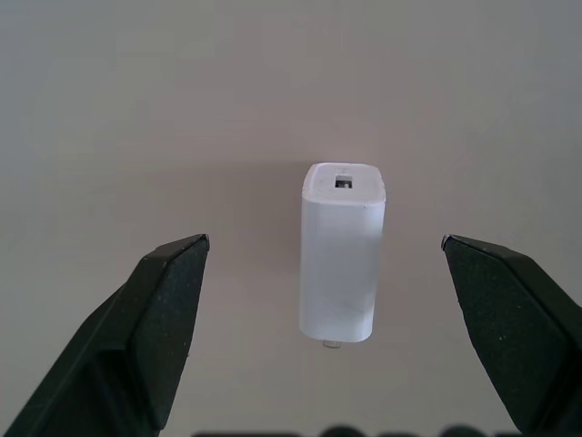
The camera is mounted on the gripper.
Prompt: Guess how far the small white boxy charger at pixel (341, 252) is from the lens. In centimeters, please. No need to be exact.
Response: Its depth is about 11 cm.

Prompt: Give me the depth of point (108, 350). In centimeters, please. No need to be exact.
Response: Approximately 6 cm.

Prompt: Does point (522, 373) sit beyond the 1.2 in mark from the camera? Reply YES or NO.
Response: YES

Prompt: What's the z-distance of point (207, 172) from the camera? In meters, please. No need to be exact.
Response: I'd estimate 0.15 m.

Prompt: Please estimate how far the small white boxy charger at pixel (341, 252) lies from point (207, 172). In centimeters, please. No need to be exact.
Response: 7 cm or so.

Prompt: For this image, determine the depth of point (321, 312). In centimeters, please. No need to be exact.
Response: It's 11 cm away.

